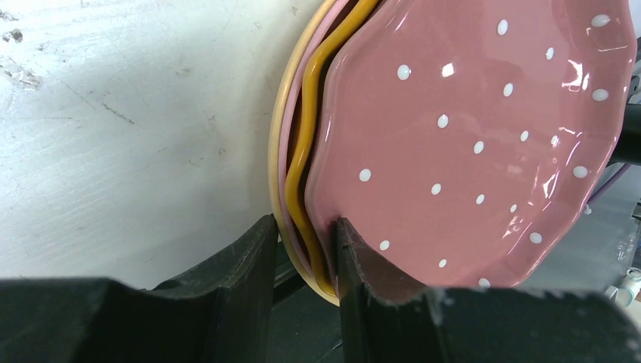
So which is further, pixel (x=145, y=264) or pixel (x=506, y=177)? Pixel (x=506, y=177).
is pixel (x=300, y=99) nearer to camera compared to pixel (x=606, y=144) Yes.
Determine whether pixel (x=146, y=217) is located at a distance greater than 10 inches from the camera. No.
Is pixel (x=381, y=117) or pixel (x=520, y=210) the nearer one? Pixel (x=381, y=117).
Please give distance of pixel (x=606, y=144) from pixel (x=520, y=210). Spell it out. Two inches.
